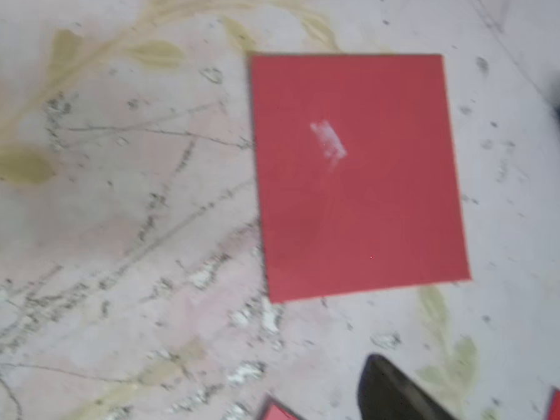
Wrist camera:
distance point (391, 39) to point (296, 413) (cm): 17.9
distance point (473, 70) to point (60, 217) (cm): 22.8
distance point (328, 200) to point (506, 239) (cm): 10.2
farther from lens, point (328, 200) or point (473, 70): point (473, 70)
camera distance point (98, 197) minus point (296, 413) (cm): -4.3
